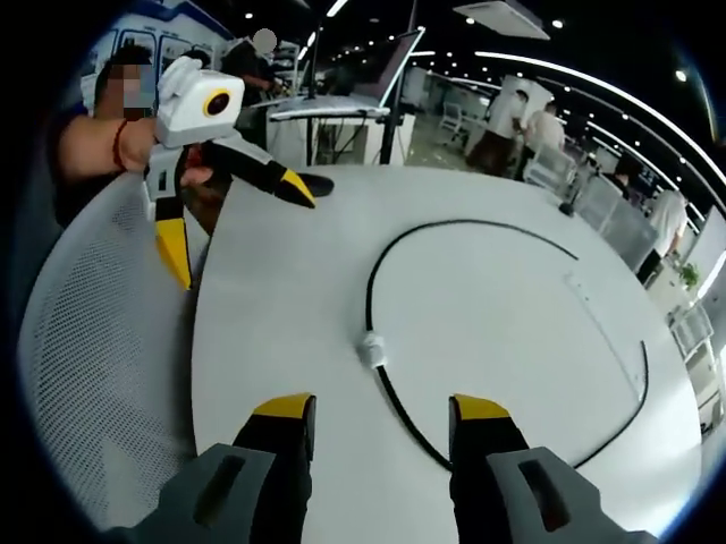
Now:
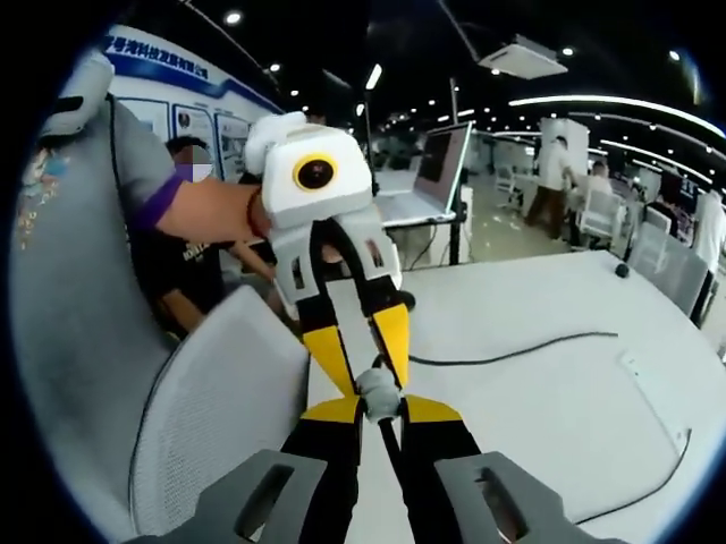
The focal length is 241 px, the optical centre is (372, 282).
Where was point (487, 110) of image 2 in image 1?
[449, 55]
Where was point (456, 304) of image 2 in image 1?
[380, 194]
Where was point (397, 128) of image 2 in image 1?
[348, 59]
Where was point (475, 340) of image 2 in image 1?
[399, 227]
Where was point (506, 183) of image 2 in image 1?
[452, 122]
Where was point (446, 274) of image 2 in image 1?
[373, 170]
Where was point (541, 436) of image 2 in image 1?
[484, 339]
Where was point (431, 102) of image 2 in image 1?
[391, 37]
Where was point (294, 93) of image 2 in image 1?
[248, 16]
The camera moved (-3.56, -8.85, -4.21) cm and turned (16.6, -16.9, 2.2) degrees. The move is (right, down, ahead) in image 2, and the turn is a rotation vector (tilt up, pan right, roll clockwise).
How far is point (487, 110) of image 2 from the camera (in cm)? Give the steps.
In image 1: (449, 55)
Lens distortion: too large to triangulate
Depth by eye: about 414.2 cm
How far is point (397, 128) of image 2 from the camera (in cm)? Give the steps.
In image 1: (348, 59)
Lens distortion: too large to triangulate
Depth by eye: about 446.0 cm
